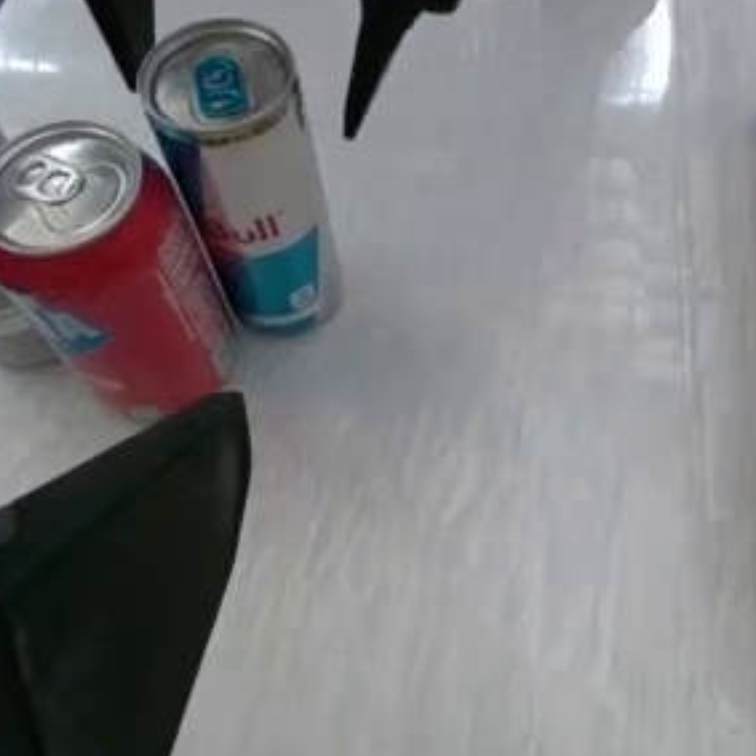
Edge to edge, the blue-and-silver can near column 239, row 177 spans 0.047 m.
From where the picture was taken, the red can near column 102, row 265 is about 0.265 m away.
Seen from the camera, the blue-and-silver can near column 239, row 177 lies at a depth of 0.289 m.
